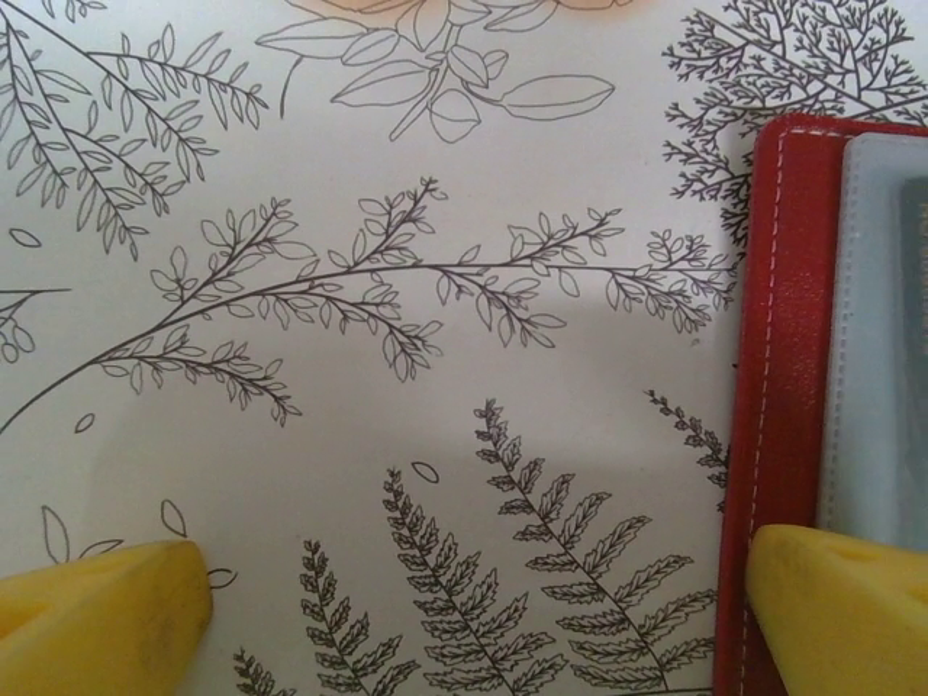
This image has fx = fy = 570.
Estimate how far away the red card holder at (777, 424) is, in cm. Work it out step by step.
Actual size ≈ 9.1 cm
Opposite edges: (716, 638), (845, 120)
Apparent size = √((845 - 716)² + (638 - 120)²) = 534 px
Depth = focal length · actual size / apparent size = 570 · 9.1 / 534 = 9.7 cm
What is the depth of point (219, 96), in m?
0.10
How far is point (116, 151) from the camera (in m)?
0.10
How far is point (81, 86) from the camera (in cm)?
9.9
